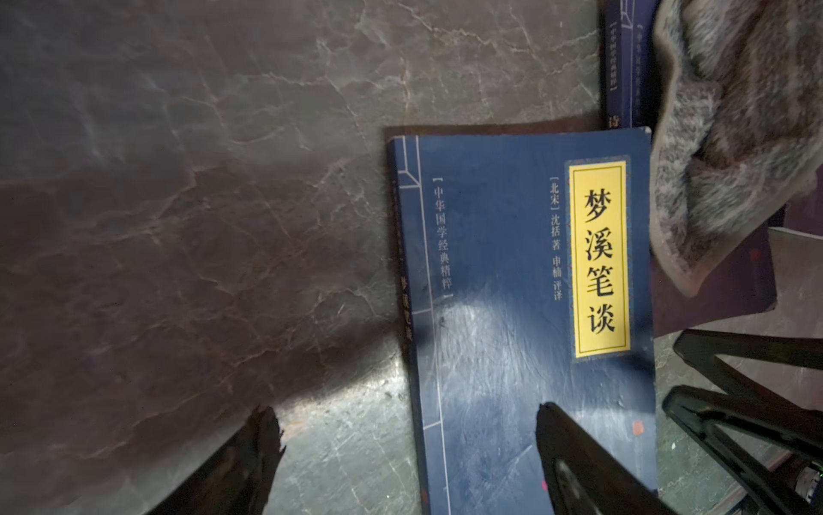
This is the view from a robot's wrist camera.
(1) If the book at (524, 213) were moved to the opposite side of the gripper, would it then be to the left of the gripper from the camera's view?
Solution: yes
(2) If the photo were rotated a quarter turn counterclockwise, would the fluffy grey cloth at (738, 134) end up nearer the bottom or top?
Solution: top
